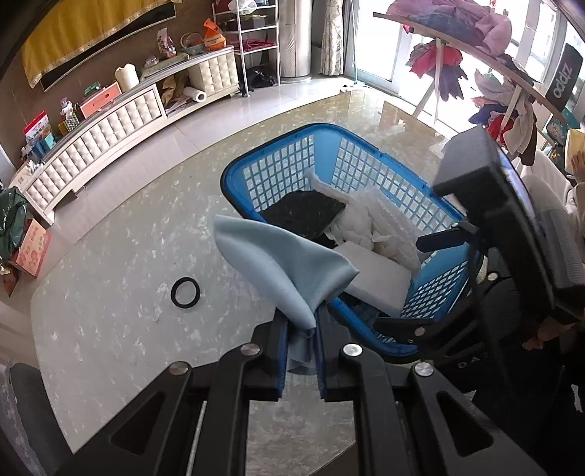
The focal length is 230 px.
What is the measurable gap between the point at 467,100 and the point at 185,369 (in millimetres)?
1993

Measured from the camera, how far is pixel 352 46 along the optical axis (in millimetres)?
1418

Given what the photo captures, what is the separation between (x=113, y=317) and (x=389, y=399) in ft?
1.317

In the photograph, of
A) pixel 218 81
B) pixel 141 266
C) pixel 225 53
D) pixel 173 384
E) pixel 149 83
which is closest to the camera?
pixel 173 384

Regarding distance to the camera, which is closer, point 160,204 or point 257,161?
point 257,161

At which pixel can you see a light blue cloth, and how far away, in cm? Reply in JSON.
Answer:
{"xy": [285, 265], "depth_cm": 11.3}

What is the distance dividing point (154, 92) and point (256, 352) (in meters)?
1.591

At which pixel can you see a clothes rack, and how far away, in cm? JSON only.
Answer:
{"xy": [439, 77], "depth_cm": 60.3}

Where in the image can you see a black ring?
(185, 291)

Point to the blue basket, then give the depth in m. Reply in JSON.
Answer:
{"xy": [235, 170], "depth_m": 0.235}

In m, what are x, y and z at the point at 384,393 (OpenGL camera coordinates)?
(0.026, -0.044, -0.052)

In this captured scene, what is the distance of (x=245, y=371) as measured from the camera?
6.7 centimetres

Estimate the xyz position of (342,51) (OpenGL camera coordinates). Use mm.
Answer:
(412, 1594, -1484)

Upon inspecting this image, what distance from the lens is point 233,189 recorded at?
22.4cm

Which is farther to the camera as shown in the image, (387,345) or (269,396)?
(387,345)

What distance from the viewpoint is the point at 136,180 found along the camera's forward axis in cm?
106.2

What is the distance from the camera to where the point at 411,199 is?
0.250m

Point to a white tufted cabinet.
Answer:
(106, 128)

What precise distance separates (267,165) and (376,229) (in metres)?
0.144

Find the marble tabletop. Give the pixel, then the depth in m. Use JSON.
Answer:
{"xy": [106, 292], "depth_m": 0.300}

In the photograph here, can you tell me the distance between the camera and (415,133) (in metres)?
0.508

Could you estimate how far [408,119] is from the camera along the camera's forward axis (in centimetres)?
54.6

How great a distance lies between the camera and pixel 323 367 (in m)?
0.071
